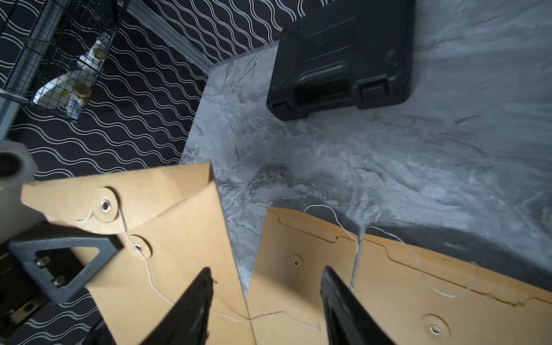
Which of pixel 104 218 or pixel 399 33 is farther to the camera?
pixel 399 33

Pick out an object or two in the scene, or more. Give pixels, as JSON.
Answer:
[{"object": "loose white string", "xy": [149, 277]}]

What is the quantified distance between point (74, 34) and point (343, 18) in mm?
670

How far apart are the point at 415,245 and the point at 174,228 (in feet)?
0.90

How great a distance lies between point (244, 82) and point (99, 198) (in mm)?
505

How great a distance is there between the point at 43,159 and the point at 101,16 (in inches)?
14.68

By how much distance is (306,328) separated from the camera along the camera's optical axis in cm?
28.7

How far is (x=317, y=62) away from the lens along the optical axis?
0.33 metres

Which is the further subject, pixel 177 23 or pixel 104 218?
pixel 177 23

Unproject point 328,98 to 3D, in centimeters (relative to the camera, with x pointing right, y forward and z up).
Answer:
(10.4, 32.7, 11.1)

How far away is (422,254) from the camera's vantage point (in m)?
0.23

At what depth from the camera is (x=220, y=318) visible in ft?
0.54

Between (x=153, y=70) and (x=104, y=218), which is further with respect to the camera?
(x=153, y=70)

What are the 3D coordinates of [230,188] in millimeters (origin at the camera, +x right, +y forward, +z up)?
(-93, 483, -45)

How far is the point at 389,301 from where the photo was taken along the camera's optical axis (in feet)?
0.78

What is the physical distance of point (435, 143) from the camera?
254mm

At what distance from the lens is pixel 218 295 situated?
158 millimetres

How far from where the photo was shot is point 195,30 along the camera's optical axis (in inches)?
25.08
